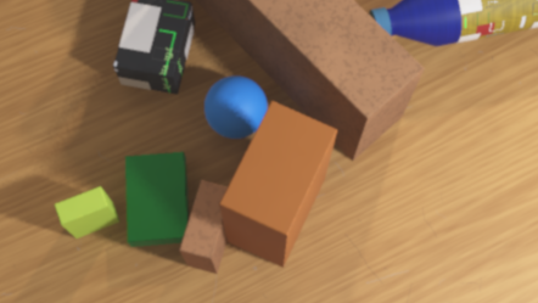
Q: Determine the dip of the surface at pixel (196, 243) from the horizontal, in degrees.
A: 0°
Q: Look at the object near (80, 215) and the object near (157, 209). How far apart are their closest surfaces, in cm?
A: 1.0 centimetres
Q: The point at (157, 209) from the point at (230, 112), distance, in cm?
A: 10.6 centimetres
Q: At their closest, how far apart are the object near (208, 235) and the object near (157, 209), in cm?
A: 0.4 centimetres
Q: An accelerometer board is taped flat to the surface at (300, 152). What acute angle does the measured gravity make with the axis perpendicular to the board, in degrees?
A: 0°
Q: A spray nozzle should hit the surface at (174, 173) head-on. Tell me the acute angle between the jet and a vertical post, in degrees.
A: 0°
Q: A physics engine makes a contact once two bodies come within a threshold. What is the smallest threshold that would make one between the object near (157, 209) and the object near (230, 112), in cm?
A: 3.3 centimetres
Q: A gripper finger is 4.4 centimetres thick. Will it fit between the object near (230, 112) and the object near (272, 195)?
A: Nope
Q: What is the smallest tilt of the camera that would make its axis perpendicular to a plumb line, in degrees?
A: 72°
